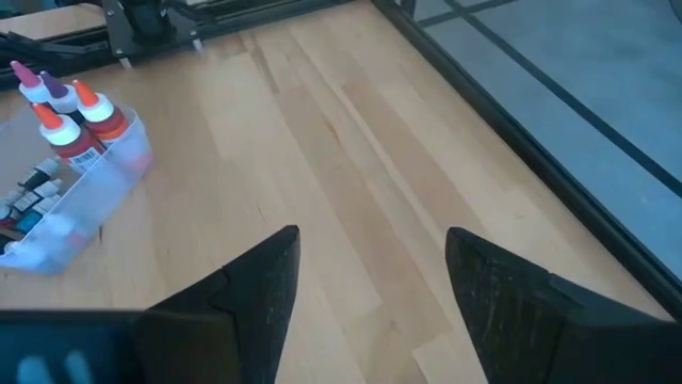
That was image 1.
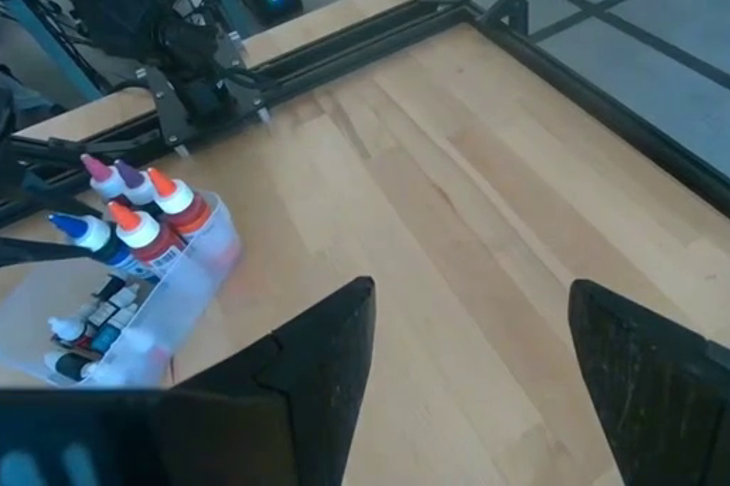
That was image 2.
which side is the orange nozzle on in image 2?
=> Left
